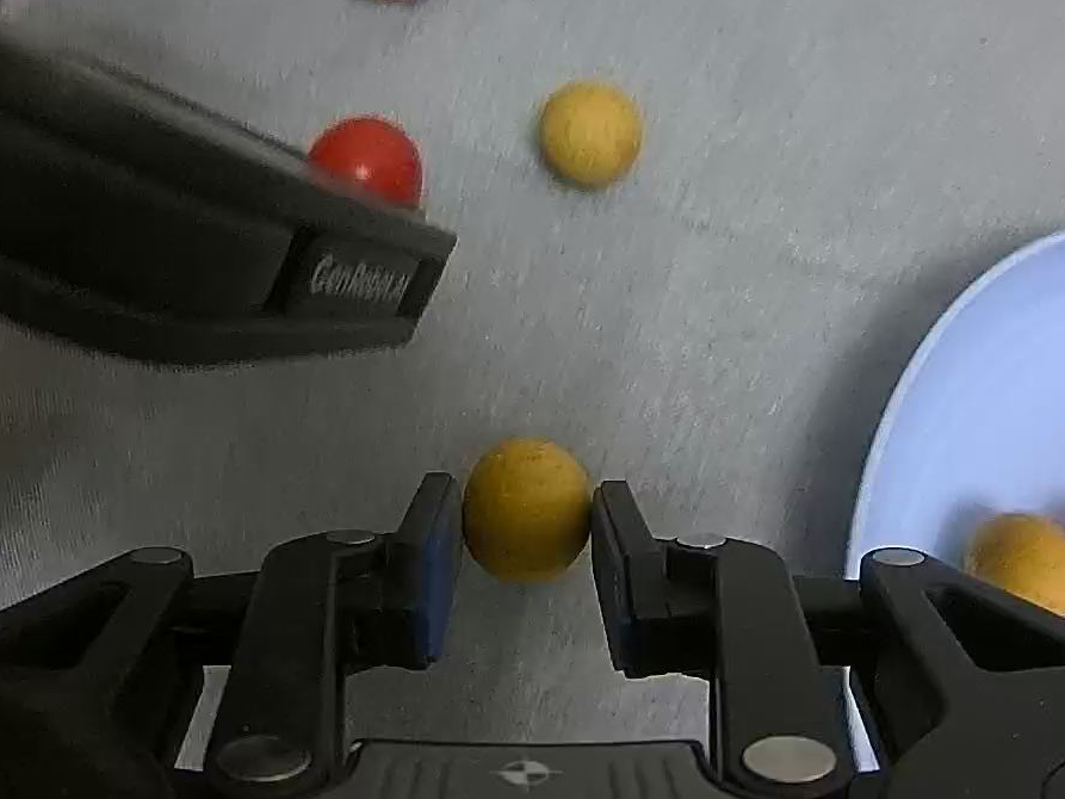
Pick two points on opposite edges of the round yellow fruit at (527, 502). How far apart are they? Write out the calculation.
Physical size ~ 2.3 cm
Edges: (527, 439), (527, 581)
Size in the image = 581 - 439 = 142 px
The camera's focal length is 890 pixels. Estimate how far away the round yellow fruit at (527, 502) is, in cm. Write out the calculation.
Distance from the camera = focal length * physical size / size in the image = 890 * 2.3 / 142 = 14.4 cm
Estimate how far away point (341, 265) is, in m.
0.092
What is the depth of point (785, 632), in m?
0.076
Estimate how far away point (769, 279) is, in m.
0.220
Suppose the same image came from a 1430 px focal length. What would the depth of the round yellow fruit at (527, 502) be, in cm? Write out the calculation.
Distance from the camera = focal length * physical size / size in the image = 1430 * 2.3 / 142 = 23.2 cm
